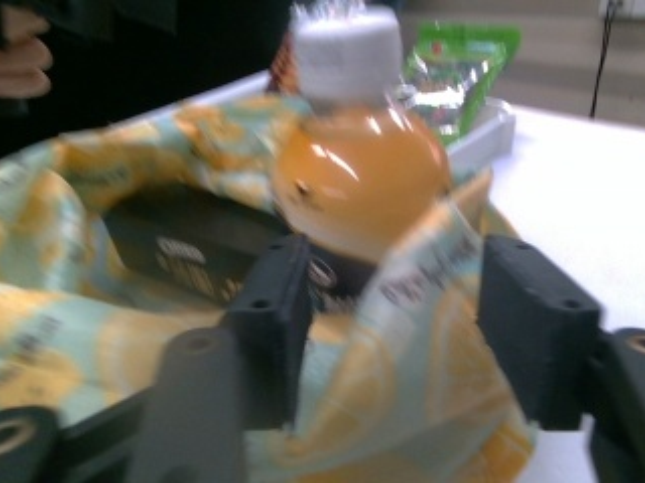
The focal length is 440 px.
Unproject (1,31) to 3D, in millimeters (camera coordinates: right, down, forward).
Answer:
(-164, -108, 236)

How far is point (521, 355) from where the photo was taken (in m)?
0.077

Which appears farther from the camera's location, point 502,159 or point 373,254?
point 502,159

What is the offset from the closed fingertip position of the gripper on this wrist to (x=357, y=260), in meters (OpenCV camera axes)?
(-0.007, -0.001, 0.021)

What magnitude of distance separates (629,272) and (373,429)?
23.6 cm

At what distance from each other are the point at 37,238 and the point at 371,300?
177mm

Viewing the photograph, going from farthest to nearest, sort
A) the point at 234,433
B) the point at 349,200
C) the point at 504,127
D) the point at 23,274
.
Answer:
the point at 504,127, the point at 23,274, the point at 349,200, the point at 234,433

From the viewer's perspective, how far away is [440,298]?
10.7cm

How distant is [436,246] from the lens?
0.358 ft

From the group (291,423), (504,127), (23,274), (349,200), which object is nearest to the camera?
(291,423)

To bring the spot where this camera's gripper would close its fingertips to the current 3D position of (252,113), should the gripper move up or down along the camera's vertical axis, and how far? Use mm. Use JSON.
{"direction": "up", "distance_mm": 83}

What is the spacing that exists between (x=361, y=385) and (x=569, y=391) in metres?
0.042

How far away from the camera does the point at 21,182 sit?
207 millimetres

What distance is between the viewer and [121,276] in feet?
1.048

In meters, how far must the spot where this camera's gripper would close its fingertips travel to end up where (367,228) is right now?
0.018

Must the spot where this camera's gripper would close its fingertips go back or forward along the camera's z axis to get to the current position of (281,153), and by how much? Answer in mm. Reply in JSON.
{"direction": "forward", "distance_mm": 29}

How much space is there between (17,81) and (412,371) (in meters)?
0.308

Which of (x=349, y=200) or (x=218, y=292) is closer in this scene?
(x=349, y=200)

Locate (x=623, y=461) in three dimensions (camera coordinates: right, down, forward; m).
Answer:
(0.042, 0.031, 0.058)

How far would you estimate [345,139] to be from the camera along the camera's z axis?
0.413 feet

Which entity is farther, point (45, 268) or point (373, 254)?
point (45, 268)

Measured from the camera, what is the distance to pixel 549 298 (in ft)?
0.227

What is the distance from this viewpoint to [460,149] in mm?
352

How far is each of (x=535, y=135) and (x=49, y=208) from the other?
0.410 meters

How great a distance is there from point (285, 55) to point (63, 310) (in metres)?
0.446

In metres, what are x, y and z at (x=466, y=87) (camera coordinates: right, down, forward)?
(0.138, -0.147, 0.408)

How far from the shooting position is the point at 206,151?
27.9cm
